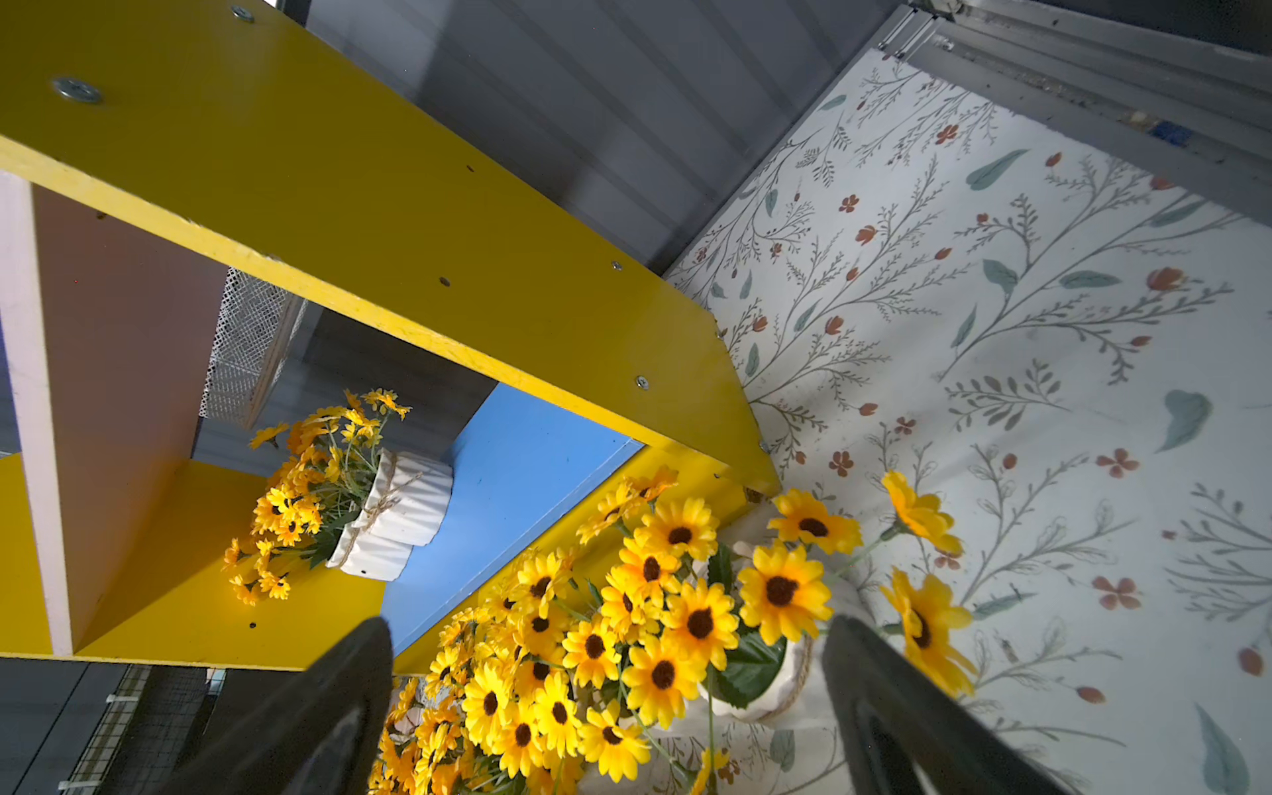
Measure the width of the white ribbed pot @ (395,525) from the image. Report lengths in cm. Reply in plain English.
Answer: The estimated width of the white ribbed pot @ (395,525) is 8.0 cm.
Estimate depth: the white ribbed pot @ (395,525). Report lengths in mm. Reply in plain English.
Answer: Measured from the camera, the white ribbed pot @ (395,525) is 489 mm away.
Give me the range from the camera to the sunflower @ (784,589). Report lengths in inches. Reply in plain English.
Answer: The depth of the sunflower @ (784,589) is 7.1 in.
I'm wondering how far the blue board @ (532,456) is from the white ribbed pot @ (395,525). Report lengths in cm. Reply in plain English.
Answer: Between the white ribbed pot @ (395,525) and the blue board @ (532,456), the distance is 22.1 cm.
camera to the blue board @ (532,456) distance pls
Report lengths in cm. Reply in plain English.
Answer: The camera is separated from the blue board @ (532,456) by 37.8 cm.
